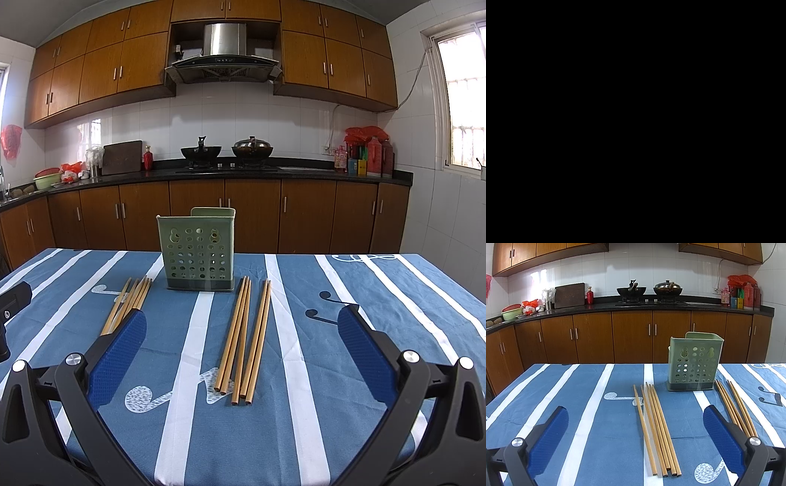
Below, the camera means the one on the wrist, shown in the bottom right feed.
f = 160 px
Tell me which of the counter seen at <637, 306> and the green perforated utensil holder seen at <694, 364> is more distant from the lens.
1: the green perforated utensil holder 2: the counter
2
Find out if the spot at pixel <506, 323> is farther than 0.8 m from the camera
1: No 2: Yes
2
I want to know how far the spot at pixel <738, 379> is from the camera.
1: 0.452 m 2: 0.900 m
1
